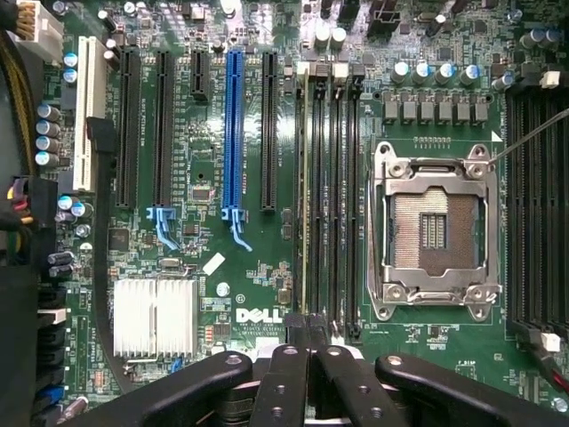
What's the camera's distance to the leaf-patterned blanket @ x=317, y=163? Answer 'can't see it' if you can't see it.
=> can't see it
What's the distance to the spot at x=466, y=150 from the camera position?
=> 0.20 m
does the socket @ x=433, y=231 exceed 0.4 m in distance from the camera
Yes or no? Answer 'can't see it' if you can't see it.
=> No
